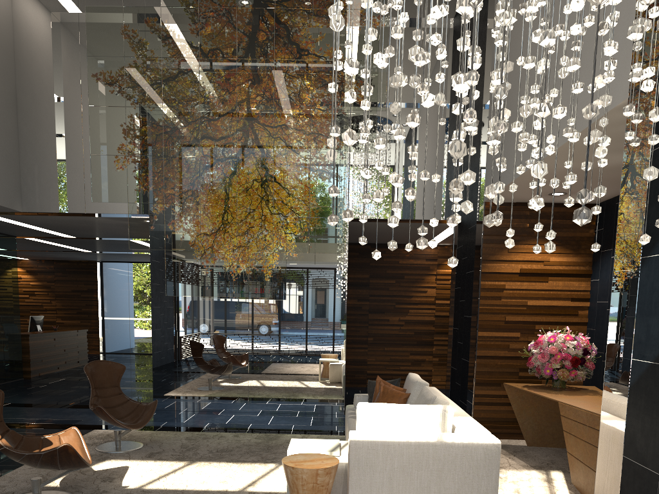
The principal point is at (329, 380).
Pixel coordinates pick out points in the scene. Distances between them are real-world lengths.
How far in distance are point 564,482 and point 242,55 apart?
19.7 ft

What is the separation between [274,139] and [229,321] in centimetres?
254

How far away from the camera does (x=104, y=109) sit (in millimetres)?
6750

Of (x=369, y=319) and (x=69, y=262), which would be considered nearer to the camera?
(x=369, y=319)

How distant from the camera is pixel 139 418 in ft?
19.4

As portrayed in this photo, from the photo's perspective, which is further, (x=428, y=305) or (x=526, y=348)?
(x=428, y=305)

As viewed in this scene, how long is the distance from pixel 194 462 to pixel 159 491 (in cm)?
88

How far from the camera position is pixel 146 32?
21.8ft

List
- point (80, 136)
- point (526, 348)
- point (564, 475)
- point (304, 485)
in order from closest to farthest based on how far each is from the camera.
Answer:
point (304, 485), point (564, 475), point (526, 348), point (80, 136)

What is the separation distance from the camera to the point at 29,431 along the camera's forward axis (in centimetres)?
666

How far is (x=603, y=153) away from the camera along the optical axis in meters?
2.11

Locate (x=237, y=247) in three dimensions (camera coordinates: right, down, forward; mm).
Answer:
(-1155, -1655, 6939)

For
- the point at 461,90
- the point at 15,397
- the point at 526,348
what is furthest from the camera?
the point at 15,397

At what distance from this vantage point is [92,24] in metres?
6.63

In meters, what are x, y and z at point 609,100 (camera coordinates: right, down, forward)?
(1.05, -1.05, 2.08)

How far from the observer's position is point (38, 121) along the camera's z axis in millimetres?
7661

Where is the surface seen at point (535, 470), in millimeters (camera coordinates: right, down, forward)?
(2023, 889, 5461)

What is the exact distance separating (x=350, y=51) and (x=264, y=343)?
386 cm

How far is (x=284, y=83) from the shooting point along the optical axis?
668 cm

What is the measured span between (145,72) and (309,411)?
481cm

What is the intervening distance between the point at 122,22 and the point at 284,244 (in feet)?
10.5

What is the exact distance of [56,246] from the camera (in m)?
12.6

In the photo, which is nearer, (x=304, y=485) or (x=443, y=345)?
(x=304, y=485)
